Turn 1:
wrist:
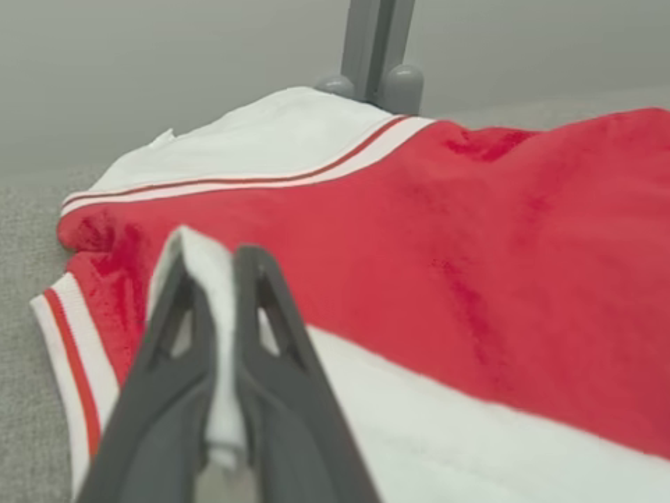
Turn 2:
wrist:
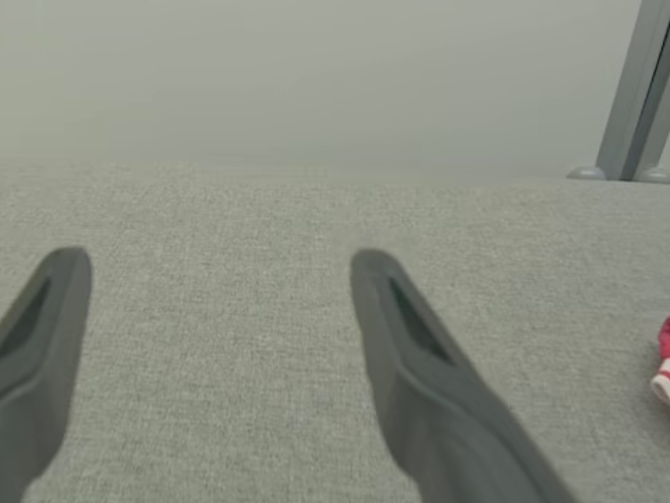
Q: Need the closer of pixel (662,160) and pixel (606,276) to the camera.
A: It's pixel (606,276).
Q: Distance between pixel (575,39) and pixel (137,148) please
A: My estimate is 46.2cm.
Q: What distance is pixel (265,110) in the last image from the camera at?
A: It's roughly 72.0cm from the lens.
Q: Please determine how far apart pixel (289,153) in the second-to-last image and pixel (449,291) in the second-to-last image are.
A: Looks like 10.1cm.
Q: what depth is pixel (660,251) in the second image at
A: Somewhere near 35.3cm.
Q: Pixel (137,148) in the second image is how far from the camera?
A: About 74.2cm.
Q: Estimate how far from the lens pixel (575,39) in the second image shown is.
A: Its depth is about 67.1cm.
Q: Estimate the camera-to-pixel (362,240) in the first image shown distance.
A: About 23.7cm.
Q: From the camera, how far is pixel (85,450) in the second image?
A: The camera is 22.1cm from pixel (85,450) in the second image.
